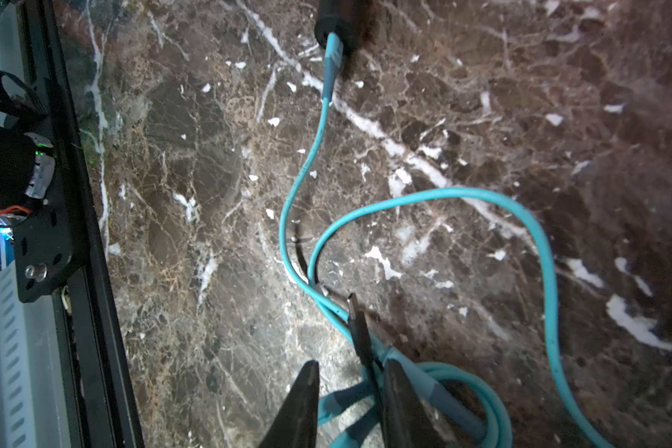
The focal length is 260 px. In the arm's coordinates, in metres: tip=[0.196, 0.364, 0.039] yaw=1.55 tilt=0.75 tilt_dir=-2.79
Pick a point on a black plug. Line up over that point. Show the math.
Black plug: at (352, 313)
Where the gripper would land: (360, 361)
Gap right in the picture ≈ -0.003 m
Gap up in the picture ≈ 0.019 m
Picture right, in the arm's axes = (cos(yaw), sin(yaw)) = (cos(1.55), sin(1.55)) = (0.021, 1.000)
Picture up, in the arm's axes = (-sin(yaw), cos(yaw)) = (-1.000, 0.021)
Move = gap right × picture right + gap up × picture up = -0.003 × (0.021, 1.000) + 0.019 × (-1.000, 0.021) = (-0.019, -0.003) m
Goal = tip + move = (0.196, 0.364) + (-0.019, -0.003) = (0.177, 0.361) m
Length of the move = √((-0.019)² + (-0.003)²) = 0.019 m
Already lined up (within 0.02 m)? 0.019 < 0.02, so yes
